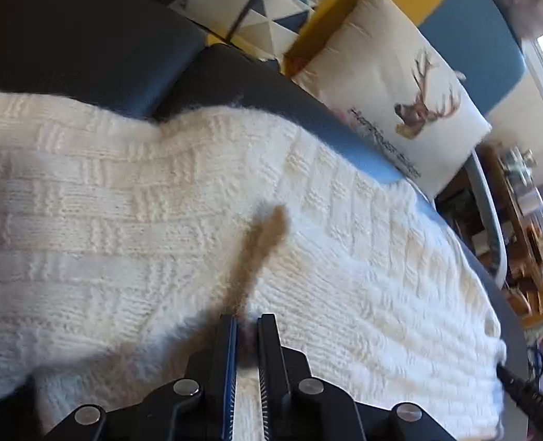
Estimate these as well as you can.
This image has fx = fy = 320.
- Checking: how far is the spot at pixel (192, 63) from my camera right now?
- Roughly 20.9 cm.
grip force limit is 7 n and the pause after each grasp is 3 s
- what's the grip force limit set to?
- 7 n
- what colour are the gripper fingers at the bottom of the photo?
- black
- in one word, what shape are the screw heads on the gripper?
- round
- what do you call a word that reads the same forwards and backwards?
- it's called a palindrome.
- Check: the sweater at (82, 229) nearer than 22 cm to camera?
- Yep.
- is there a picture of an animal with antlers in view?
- yes, there's a brown antlered animal on the white item near the top right.
